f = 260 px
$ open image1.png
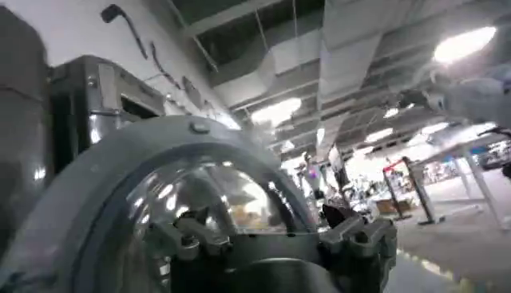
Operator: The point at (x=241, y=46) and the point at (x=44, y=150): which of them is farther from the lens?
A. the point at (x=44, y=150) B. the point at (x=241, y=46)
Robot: B
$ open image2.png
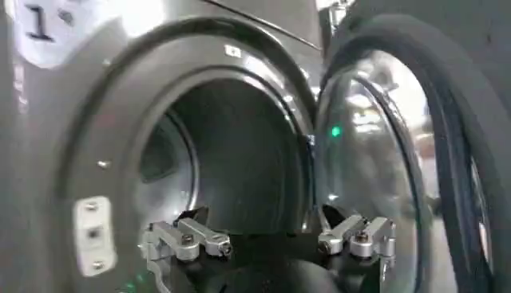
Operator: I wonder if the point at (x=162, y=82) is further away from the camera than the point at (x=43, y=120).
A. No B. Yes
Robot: B
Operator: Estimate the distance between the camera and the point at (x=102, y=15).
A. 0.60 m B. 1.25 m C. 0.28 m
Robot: C
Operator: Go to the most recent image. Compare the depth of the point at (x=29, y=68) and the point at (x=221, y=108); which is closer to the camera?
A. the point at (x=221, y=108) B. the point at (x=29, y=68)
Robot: B
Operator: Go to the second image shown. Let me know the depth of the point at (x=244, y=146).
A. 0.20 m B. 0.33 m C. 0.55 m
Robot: C
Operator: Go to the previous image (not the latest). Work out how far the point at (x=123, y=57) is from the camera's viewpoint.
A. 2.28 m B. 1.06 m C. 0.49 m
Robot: A
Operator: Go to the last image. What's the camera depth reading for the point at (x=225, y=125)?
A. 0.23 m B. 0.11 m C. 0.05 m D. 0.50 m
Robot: D
